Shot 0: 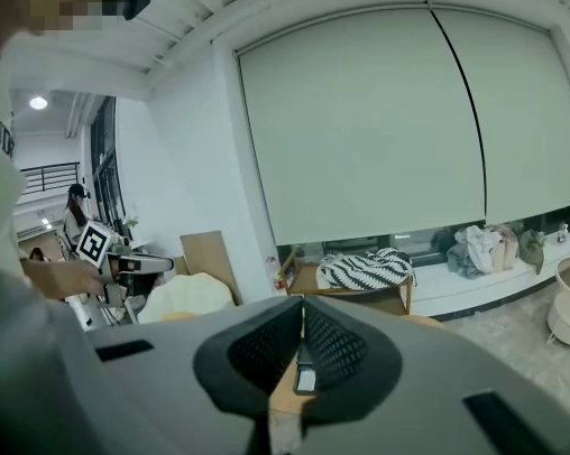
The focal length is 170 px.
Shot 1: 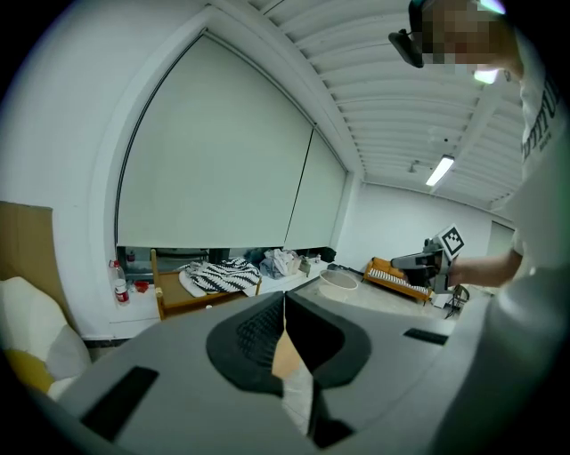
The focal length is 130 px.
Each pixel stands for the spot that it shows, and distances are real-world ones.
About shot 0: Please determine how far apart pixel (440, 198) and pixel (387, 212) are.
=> Approximately 40.4 centimeters.
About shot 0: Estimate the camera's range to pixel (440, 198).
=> Approximately 88.6 centimeters.
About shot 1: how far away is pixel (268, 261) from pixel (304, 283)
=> Approximately 94.1 centimeters.
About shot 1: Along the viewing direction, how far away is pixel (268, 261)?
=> Approximately 173.9 centimeters.
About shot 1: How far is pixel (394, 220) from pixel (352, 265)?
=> Approximately 181.2 centimeters.
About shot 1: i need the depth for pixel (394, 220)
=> Approximately 322.2 centimeters.
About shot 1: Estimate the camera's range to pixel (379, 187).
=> Approximately 350.0 centimeters.
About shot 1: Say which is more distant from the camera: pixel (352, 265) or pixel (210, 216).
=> Pixel (352, 265).
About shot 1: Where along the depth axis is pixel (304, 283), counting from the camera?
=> Approximately 226.5 centimeters.
